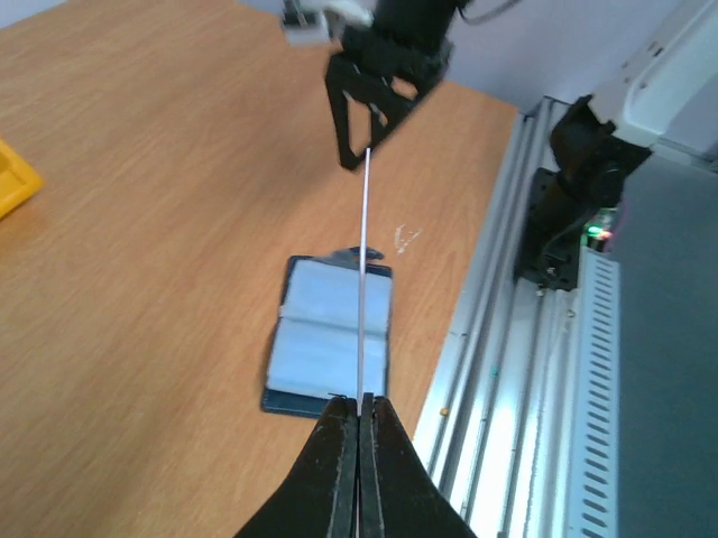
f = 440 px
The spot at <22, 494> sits 28.9 cm from the camera.
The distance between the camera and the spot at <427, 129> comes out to 61.6 cm.
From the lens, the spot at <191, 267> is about 41.6 cm away.
